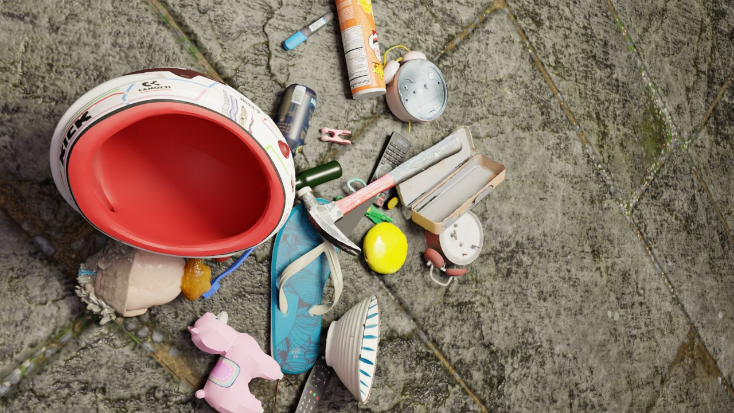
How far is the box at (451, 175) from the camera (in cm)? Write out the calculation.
Edges: (414, 222), (484, 155)
Physical size parallel to the image plane ≈ 18.4 cm
Size in pixels = √((484 - 414)² + (222 - 155)²) = 97 px
Focal length ≈ 530 px
Depth = focal length · physical size / size in pixels = 530 · 18.4 / 97 = 100.5 cm
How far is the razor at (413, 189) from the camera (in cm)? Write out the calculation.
Edges: (397, 194), (437, 173)
Physical size parallel to the image plane ≈ 8.5 cm
Size in pixels = √((437 - 397)² + (194 - 173)²) = 45 px
Depth = focal length · physical size / size in pixels = 530 · 8.5 / 45 = 100.1 cm
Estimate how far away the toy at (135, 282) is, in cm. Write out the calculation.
Edges: (75, 292), (201, 261)
Physical size parallel to the image plane ≈ 18.1 cm
Size in pixels = √((201 - 75)² + (292 - 261)²) = 130 px
Depth = focal length · physical size / size in pixels = 530 · 18.1 / 130 = 73.8 cm
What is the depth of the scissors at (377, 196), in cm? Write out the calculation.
Edges: (340, 196), (391, 221)
Physical size parallel to the image plane ≈ 10.5 cm
Size in pixels = √((391 - 340)² + (221 - 196)²) = 57 px
Depth = focal length · physical size / size in pixels = 530 · 10.5 / 57 = 97.6 cm
